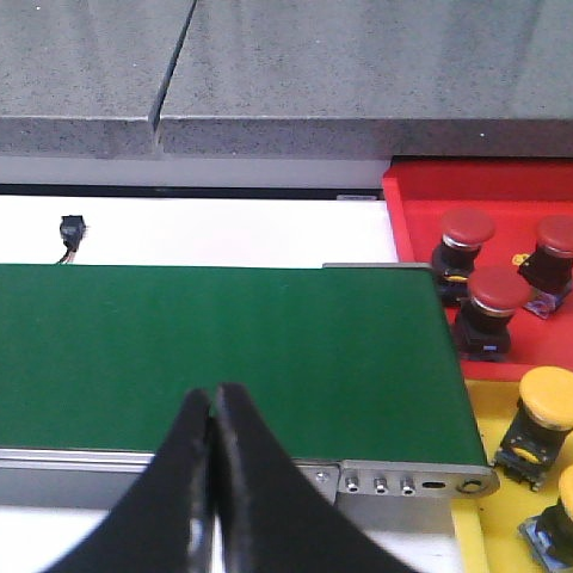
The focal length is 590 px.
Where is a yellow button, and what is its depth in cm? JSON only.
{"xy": [559, 396], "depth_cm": 32.4}
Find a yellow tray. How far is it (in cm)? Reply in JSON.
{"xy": [487, 522], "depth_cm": 35.2}
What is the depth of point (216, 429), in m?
0.094
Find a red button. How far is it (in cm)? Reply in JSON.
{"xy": [466, 226], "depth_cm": 43.0}
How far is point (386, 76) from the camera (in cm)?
56.9
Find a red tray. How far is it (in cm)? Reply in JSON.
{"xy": [518, 191], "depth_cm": 56.0}
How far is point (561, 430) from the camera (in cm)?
32.3
